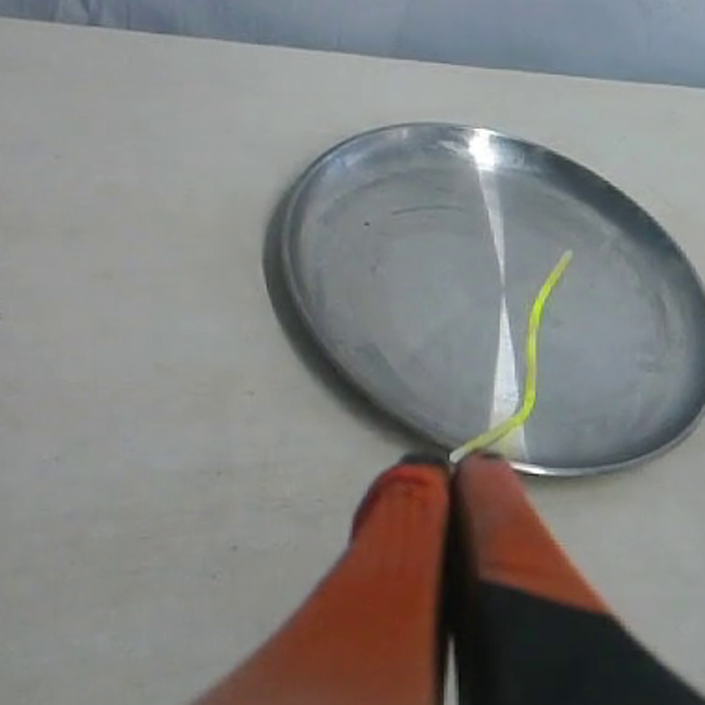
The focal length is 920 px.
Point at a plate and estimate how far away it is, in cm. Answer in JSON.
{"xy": [422, 235], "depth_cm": 52.9}
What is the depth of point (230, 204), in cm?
49.9
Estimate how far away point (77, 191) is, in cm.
47.1
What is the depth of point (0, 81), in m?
0.509
